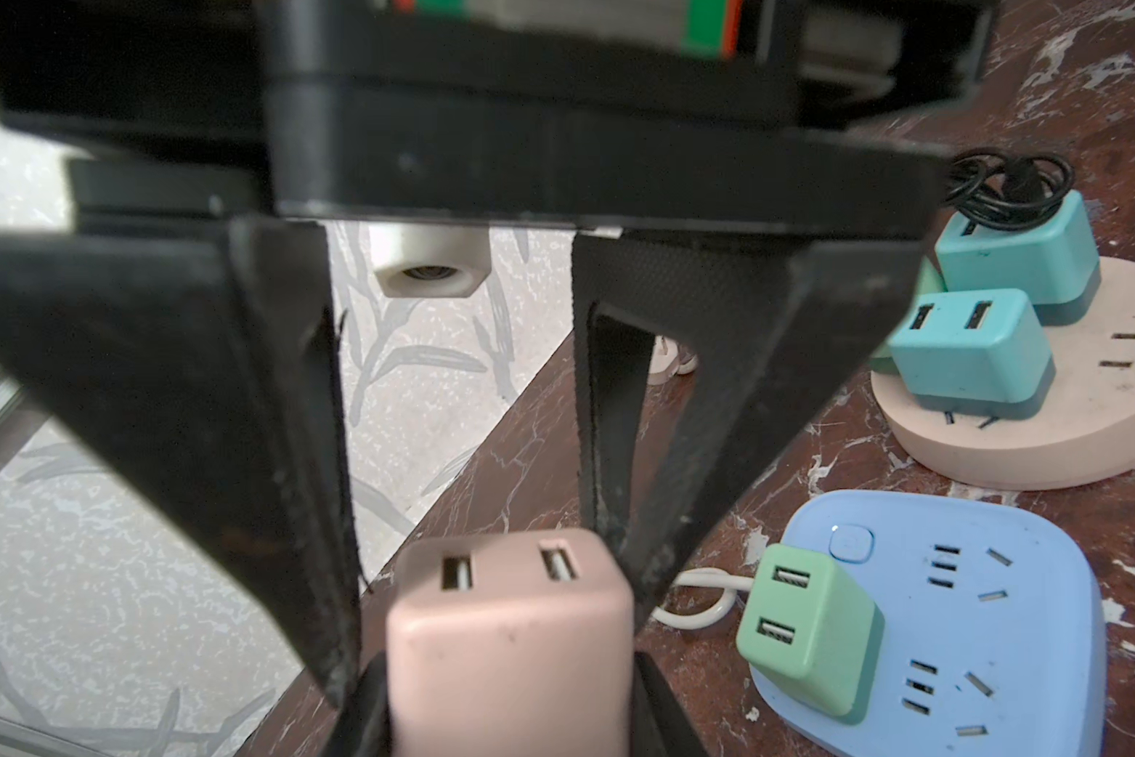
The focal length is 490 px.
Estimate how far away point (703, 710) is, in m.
0.24
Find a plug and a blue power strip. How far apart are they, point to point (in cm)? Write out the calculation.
Plug: pixel (813, 620), depth ~ 15.6 cm
Blue power strip: pixel (977, 733), depth ~ 15.0 cm
Offset across the image ~ 5.5 cm
Depth offset = 15.6 - 15.0 = 0.6 cm
Total distance = sqrt(offset across the image**2 + depth offset**2) = sqrt(5.5**2 + 0.6**2) = 5.5 cm
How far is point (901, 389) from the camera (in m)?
0.23
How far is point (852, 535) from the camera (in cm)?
20.7
